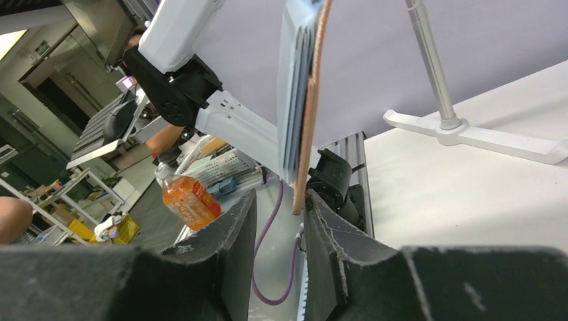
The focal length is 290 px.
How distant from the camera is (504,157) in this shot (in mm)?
460

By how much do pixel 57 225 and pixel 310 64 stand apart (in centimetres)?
394.9

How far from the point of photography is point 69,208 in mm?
4071

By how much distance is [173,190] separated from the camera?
0.739 meters

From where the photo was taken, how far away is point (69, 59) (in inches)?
181.61

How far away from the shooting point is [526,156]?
1.422 ft

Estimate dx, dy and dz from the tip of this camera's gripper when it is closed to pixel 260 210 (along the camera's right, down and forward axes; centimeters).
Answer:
(-5.5, 10.8, 58.1)

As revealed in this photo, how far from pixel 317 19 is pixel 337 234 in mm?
69

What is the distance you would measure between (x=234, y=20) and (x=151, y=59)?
335 millimetres

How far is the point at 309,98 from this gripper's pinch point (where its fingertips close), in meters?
0.061

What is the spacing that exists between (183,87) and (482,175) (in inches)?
18.82

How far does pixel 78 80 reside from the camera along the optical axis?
469.8 centimetres

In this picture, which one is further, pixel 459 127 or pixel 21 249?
pixel 459 127

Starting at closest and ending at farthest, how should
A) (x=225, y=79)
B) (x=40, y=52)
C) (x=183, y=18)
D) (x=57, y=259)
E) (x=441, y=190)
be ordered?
(x=57, y=259) < (x=183, y=18) < (x=441, y=190) < (x=225, y=79) < (x=40, y=52)

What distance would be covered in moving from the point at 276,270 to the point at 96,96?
17.896 feet

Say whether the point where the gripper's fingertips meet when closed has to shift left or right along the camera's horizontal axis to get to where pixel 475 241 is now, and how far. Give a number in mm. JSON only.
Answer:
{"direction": "right", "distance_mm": 261}

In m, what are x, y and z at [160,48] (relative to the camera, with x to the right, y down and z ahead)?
(-0.158, -0.146, 0.372)

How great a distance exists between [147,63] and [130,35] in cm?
25.4

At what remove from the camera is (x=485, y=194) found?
43.0 cm

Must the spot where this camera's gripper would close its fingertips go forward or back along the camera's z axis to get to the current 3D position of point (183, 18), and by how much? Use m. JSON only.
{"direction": "forward", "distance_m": 0.191}

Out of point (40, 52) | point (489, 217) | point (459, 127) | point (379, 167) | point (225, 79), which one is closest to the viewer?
point (489, 217)

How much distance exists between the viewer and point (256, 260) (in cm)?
59.7

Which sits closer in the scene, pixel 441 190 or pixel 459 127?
pixel 441 190

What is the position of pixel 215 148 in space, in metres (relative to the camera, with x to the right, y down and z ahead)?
(-0.248, -0.050, 1.070)

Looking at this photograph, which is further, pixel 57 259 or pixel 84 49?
pixel 84 49

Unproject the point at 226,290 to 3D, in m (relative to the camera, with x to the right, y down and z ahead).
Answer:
(-0.013, 0.029, 0.065)

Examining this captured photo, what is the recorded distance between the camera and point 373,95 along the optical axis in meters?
0.703
